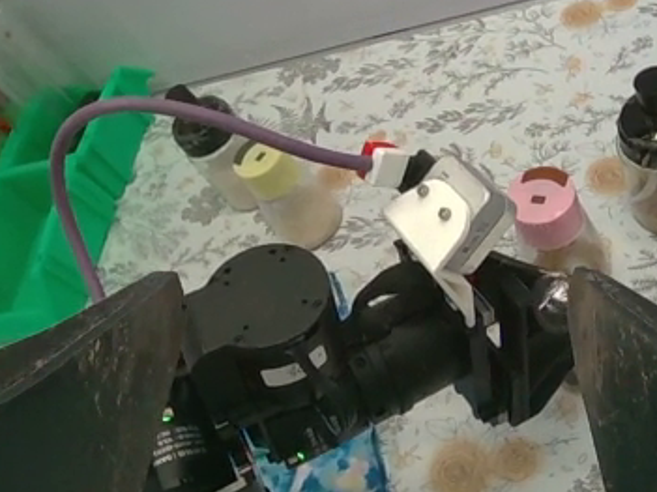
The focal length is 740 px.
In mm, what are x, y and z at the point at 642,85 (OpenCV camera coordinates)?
(199, -102, 446)

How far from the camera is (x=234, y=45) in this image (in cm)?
87.2

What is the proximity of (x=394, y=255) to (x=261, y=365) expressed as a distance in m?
0.335

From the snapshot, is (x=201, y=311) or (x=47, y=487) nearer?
(x=47, y=487)

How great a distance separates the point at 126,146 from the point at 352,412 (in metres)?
0.581

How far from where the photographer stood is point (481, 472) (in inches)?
20.02

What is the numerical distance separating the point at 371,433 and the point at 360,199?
23.1 centimetres

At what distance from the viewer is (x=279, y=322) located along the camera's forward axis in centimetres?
30.9

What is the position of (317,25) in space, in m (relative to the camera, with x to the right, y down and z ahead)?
(-0.013, -0.253, 0.830)

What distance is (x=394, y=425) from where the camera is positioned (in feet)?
1.819

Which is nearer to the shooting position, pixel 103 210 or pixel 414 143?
pixel 414 143

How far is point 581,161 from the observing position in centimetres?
60.3

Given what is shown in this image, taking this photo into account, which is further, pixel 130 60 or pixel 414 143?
pixel 130 60

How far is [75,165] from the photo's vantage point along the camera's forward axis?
77.2cm

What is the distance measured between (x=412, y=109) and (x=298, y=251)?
424 millimetres

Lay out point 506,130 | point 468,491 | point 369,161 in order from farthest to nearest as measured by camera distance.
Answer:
point 506,130 → point 468,491 → point 369,161

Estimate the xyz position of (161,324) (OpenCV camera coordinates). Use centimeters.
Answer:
(-3.0, 1.4, 13.6)

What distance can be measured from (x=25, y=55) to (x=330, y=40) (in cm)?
33.4

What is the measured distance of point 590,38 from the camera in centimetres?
67.0

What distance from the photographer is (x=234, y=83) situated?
87.0cm

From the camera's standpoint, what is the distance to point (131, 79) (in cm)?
87.3

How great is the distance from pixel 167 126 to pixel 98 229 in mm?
157

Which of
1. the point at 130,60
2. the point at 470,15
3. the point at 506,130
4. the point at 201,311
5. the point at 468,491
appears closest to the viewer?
the point at 201,311
